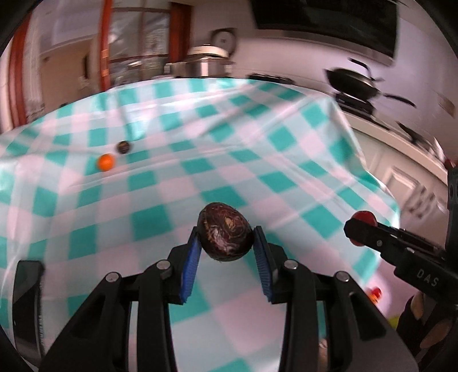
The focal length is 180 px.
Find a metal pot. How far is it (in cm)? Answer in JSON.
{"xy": [352, 83], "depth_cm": 52.8}
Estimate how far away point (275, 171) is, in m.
0.346
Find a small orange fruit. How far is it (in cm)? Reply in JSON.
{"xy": [105, 162], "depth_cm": 31.5}
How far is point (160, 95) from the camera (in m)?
0.449
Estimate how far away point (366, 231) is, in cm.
11.1
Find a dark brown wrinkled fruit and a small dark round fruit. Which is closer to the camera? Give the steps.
Dark brown wrinkled fruit: at (225, 233), depth ≈ 10.7 cm
Small dark round fruit: at (123, 147), depth ≈ 38.5 cm
Comparison: 10.7 < 38.5
Closer: dark brown wrinkled fruit
